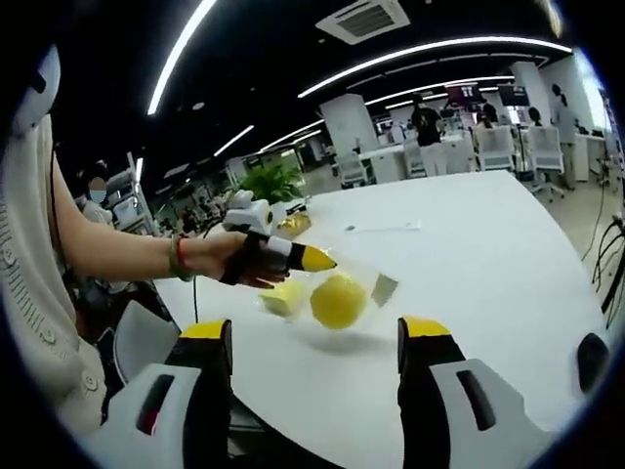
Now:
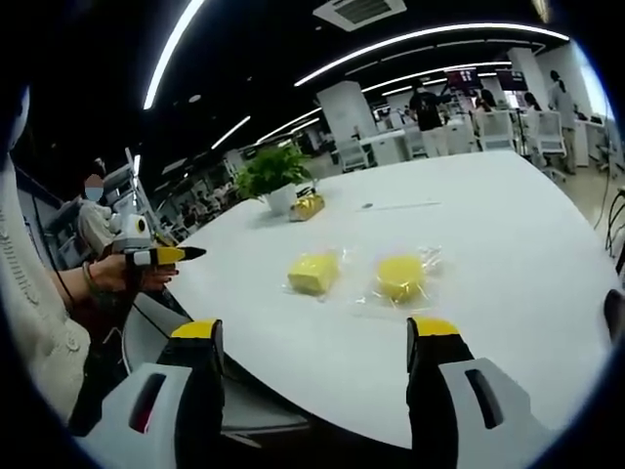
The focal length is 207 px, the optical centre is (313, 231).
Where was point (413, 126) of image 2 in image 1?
[413, 141]
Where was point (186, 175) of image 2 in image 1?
[187, 180]
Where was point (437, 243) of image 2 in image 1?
[407, 274]
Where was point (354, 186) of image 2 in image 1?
[344, 205]
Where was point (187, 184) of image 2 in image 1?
[188, 189]
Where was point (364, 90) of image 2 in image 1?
[367, 103]
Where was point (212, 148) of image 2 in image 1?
[214, 155]
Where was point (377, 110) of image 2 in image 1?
[380, 123]
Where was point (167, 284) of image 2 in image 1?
[158, 291]
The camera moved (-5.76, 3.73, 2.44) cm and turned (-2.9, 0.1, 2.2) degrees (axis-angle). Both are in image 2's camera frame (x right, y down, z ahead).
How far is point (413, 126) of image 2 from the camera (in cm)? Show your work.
Same point in image 1: (413, 141)
Lens distortion: too large to triangulate
Depth by eye ~ 259.4 cm
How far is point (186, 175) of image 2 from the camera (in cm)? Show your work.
Same point in image 1: (187, 180)
Lens distortion: too large to triangulate
Depth by eye ~ 497.2 cm
